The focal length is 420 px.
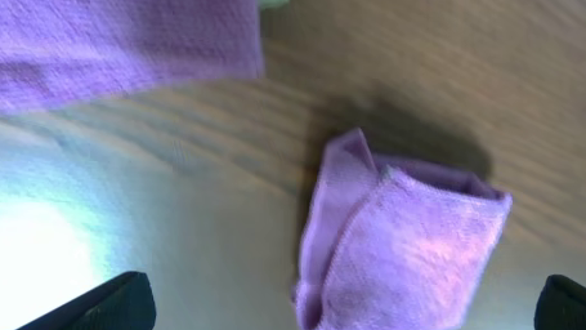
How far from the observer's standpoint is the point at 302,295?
26.3 centimetres

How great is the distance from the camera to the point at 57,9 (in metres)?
0.157

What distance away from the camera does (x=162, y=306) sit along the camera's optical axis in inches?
10.57

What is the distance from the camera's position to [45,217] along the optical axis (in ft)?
0.780

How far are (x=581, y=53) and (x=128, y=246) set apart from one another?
38.7 centimetres

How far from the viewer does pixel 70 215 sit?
24.1 cm

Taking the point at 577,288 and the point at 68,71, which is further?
the point at 68,71

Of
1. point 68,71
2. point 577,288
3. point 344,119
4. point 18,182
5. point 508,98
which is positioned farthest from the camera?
point 508,98

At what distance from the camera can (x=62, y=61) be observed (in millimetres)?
174

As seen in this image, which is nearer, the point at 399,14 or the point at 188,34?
the point at 188,34

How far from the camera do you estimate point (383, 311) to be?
0.271 m

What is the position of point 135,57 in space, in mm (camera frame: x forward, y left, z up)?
(180, 64, 45)

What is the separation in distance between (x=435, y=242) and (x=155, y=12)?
7.65 inches

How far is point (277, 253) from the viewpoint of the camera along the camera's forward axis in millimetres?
285

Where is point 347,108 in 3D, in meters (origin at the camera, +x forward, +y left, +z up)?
(0.279, -0.037, 0.038)

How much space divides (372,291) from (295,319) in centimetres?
6.5

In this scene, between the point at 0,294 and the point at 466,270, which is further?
the point at 466,270

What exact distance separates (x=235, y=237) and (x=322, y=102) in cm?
10.3

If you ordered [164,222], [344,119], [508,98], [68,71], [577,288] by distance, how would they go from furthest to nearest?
[508,98] → [344,119] → [164,222] → [68,71] → [577,288]

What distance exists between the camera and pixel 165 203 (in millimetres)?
255

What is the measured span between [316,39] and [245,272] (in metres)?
0.157

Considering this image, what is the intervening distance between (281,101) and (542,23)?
0.761 ft

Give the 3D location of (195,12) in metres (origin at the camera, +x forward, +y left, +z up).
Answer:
(0.176, 0.040, 0.063)
